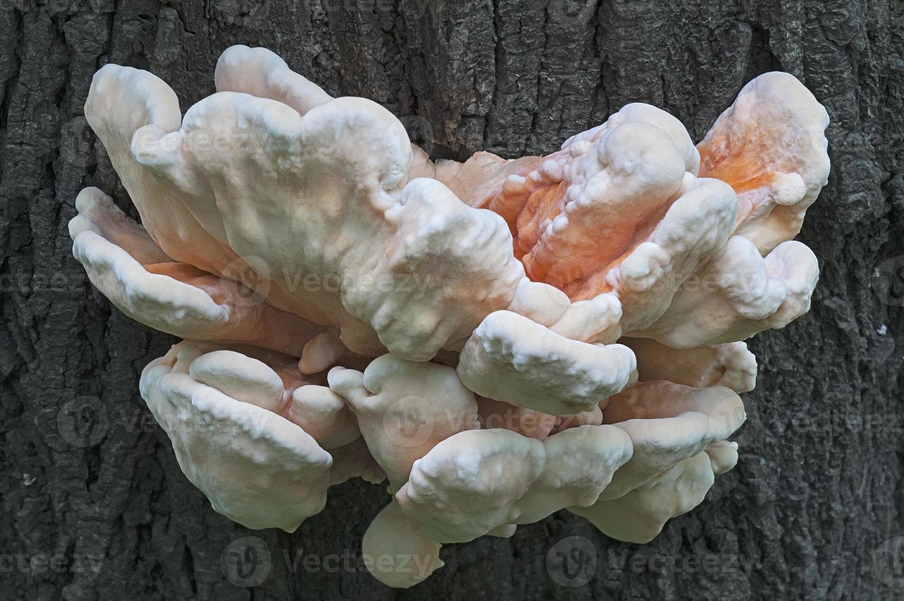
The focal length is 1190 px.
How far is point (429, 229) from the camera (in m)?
0.508
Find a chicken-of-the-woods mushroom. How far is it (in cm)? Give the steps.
Pixel: (449, 301)
Edges: (91, 279), (802, 312)
Apparent size = sqrt((802 - 91)^2 + (312 - 279)^2) = 712 px
Actual size ≈ 34.0 cm
Depth = focal length * actual size / apparent size = 1190 * 34.0 / 712 = 56.8 cm
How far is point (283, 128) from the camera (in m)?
0.517
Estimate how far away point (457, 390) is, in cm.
56.8
